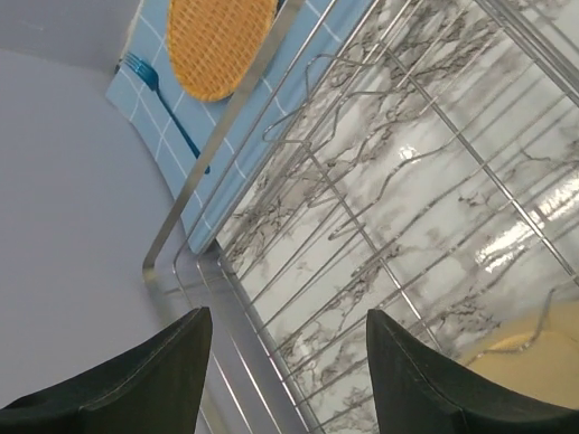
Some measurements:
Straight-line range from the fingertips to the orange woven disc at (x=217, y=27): 17.1 inches.
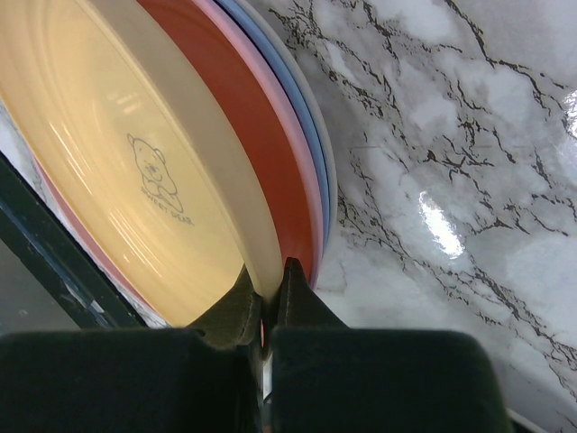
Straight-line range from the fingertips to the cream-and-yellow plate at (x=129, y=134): 3.6 inches.
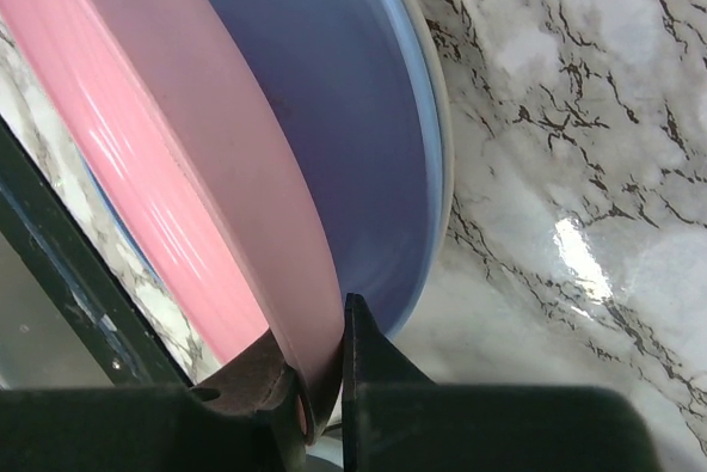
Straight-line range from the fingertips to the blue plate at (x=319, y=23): 3.9 inches.
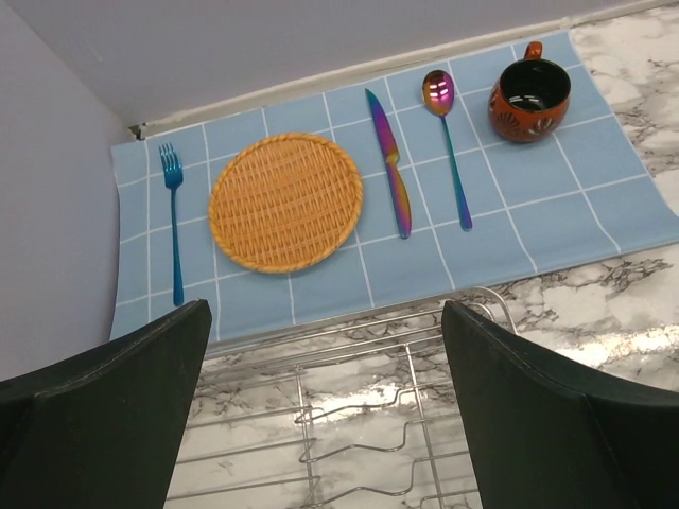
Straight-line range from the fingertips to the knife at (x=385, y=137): 15.5 inches.
